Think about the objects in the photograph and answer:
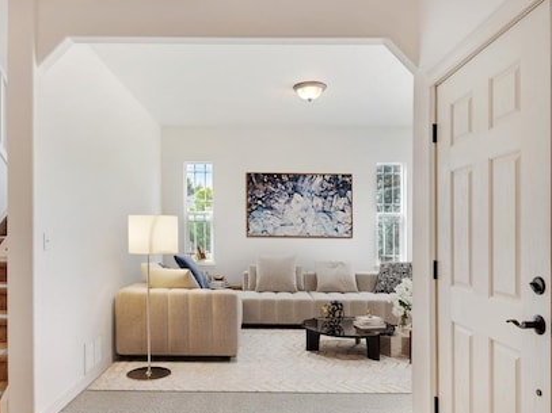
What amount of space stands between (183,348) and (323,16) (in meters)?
2.99

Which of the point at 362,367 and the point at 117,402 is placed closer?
the point at 117,402

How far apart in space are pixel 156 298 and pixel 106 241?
0.70 metres

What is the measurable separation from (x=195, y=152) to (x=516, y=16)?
537 cm

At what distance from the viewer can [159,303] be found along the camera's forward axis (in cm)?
406

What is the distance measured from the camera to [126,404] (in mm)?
2985

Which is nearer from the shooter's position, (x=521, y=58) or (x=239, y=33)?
(x=521, y=58)

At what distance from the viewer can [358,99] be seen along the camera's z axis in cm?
545

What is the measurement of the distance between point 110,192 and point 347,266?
3.38 metres

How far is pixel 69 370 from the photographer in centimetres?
305

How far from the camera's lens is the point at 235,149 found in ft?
22.2

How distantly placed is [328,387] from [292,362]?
74 cm

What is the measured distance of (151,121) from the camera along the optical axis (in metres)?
6.09

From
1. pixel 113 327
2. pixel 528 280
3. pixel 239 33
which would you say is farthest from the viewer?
pixel 113 327

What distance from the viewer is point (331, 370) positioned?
3851 mm

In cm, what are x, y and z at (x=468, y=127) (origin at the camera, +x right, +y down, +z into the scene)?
(90, -36, 219)

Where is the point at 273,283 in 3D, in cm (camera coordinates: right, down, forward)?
(-5, 105, 606)

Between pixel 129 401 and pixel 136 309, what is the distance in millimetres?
1147

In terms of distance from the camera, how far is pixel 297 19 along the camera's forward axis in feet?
9.11

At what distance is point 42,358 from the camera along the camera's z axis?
2650 mm

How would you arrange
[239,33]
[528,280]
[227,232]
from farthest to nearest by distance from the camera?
[227,232] > [239,33] > [528,280]

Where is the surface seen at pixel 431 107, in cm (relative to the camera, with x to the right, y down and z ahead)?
(85, -54, 256)

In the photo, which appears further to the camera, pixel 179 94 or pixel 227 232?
pixel 227 232
